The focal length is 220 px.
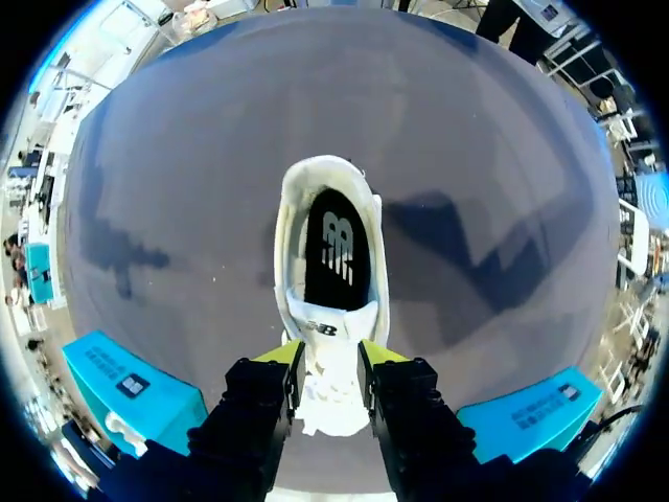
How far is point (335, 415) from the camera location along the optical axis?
0.589 ft

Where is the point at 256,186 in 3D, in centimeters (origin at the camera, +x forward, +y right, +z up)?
(22.3, -8.3, 7.6)

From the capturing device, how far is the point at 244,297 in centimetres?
23.7

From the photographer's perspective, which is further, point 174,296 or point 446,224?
point 174,296

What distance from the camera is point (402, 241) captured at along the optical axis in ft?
0.724

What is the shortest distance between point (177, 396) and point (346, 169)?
37.4 centimetres

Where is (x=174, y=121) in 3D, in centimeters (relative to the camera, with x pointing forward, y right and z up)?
(21.8, -23.5, 19.9)

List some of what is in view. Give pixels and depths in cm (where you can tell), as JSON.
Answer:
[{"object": "dark insole", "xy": [335, 252], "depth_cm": 18.8}, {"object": "shoe", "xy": [315, 178]}, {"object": "white tongue", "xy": [330, 317]}]

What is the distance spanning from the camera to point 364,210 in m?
0.126

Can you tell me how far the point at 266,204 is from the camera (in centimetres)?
22.5

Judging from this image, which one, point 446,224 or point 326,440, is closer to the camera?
point 446,224

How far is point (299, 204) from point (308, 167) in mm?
35

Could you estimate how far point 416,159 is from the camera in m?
0.210

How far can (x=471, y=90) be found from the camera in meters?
0.192

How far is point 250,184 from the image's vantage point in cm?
22.3

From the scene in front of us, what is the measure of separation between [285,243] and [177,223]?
0.634 feet

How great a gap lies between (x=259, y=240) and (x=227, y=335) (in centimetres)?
13.0
